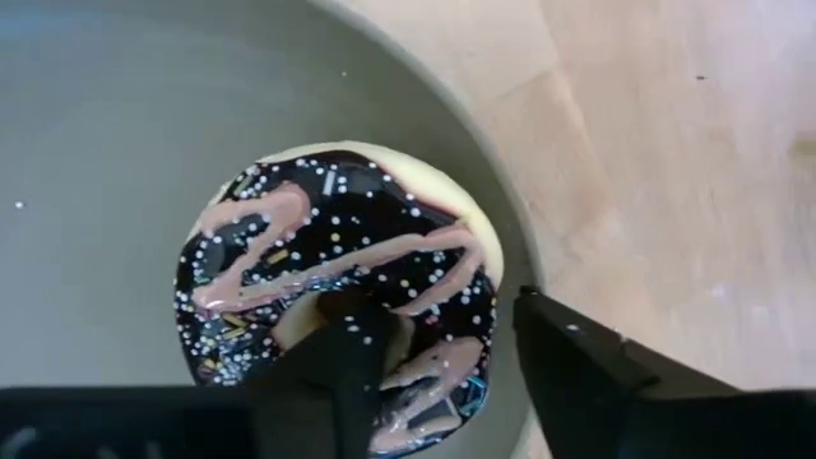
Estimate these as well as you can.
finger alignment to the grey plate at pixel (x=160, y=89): 7.4 cm left, 5.3 cm up
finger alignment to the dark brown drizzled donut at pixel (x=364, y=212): 2.1 cm left, 2.8 cm up
